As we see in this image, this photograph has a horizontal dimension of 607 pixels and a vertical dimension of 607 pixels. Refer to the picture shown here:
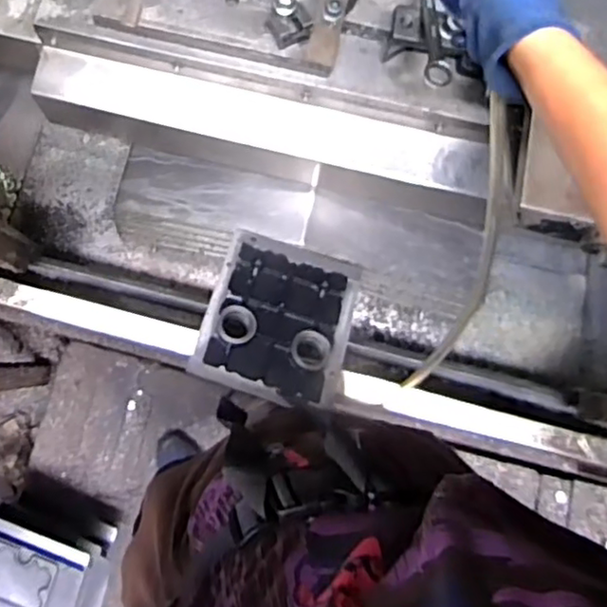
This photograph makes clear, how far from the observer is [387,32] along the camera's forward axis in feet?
2.71

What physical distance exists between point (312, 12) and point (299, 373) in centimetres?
49.5

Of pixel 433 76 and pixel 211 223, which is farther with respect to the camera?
pixel 211 223

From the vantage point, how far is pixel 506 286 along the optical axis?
1.24 meters

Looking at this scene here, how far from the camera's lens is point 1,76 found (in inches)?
46.52

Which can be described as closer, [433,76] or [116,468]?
[433,76]

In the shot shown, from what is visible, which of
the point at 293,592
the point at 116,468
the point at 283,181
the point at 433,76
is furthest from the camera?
the point at 116,468

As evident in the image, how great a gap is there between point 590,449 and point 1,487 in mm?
1171

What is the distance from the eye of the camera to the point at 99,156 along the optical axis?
1147 millimetres

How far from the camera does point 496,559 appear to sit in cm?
32.0

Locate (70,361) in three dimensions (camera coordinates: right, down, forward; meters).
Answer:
(-0.519, 0.128, 1.369)

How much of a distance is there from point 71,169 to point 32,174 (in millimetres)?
80

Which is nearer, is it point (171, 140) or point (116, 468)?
point (171, 140)

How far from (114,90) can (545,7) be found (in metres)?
0.61

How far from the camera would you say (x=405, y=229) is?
3.496 ft

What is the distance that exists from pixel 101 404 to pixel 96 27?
0.84 m

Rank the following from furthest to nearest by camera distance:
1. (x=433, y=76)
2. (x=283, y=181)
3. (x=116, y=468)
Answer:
(x=116, y=468) > (x=283, y=181) > (x=433, y=76)

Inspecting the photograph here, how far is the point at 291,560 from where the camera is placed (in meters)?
0.38

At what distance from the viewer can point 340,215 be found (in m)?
1.02

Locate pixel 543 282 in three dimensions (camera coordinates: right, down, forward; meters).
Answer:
(0.416, -0.051, 1.223)

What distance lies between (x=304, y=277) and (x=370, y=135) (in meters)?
0.24

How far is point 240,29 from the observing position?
77.8 cm

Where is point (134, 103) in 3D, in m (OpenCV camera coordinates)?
(-0.253, -0.299, 0.882)
